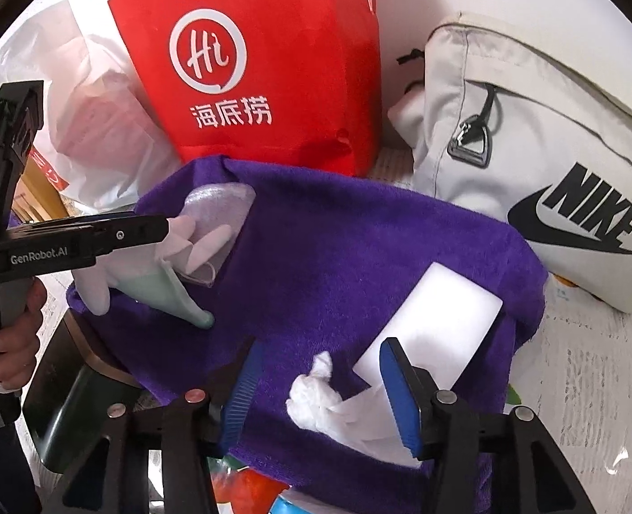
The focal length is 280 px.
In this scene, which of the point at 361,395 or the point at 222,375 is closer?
the point at 222,375

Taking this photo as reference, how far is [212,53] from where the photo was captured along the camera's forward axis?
0.170m

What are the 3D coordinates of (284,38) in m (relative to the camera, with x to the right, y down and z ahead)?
(-0.023, -0.155, 0.149)

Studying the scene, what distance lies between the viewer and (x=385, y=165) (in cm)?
28.7

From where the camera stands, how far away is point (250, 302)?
0.204 m

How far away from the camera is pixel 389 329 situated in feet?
0.470

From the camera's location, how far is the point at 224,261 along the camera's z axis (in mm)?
229

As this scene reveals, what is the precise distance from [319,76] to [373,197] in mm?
105

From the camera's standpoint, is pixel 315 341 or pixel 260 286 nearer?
pixel 315 341

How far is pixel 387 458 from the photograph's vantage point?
10.4 centimetres

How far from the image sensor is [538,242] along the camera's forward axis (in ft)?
0.524

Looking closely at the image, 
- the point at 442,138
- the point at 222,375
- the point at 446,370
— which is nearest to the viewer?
the point at 222,375

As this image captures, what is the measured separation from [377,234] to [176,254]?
0.157 m

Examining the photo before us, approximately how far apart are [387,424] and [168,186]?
0.967 ft

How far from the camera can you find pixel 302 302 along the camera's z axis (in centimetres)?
19.7

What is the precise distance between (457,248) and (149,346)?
0.250 meters

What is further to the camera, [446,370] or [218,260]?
[218,260]

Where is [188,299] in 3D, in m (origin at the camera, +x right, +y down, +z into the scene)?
(-0.091, 0.029, 0.181)

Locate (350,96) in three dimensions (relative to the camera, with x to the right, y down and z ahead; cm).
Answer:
(2.6, -12.4, 18.5)

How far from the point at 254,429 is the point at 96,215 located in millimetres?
210

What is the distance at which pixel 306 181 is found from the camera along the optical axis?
23.7 cm

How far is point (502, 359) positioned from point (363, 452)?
0.305 ft

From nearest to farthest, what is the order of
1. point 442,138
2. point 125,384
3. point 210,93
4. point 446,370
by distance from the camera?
point 446,370, point 125,384, point 442,138, point 210,93
